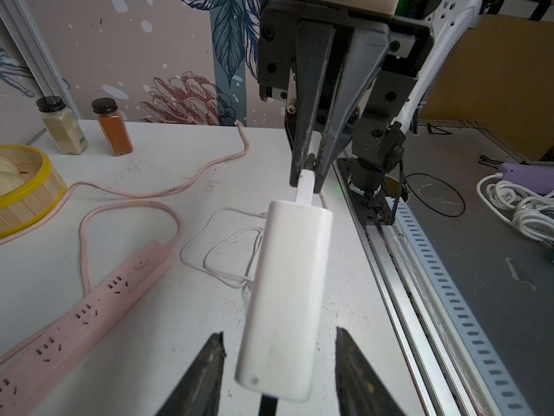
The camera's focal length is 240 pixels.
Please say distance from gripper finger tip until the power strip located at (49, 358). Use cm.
31.1 cm
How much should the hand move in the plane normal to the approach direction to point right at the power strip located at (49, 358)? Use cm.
left 24.6 cm and down 16.5 cm
